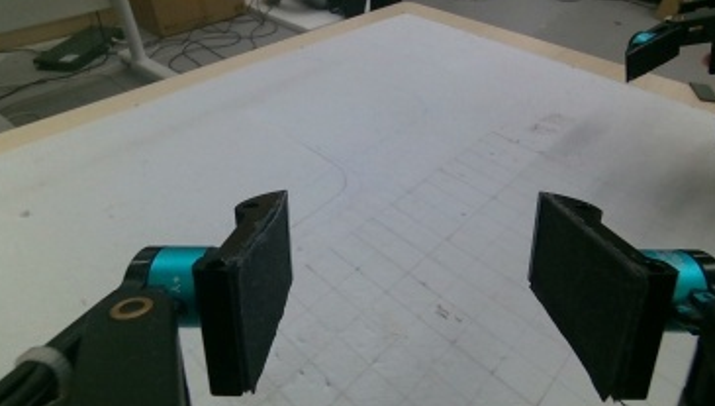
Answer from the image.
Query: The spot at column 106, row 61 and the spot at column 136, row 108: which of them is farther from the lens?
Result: spot at column 106, row 61
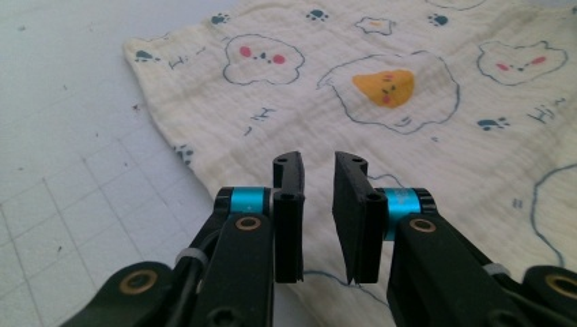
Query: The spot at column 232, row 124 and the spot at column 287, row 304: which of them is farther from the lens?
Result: spot at column 232, row 124
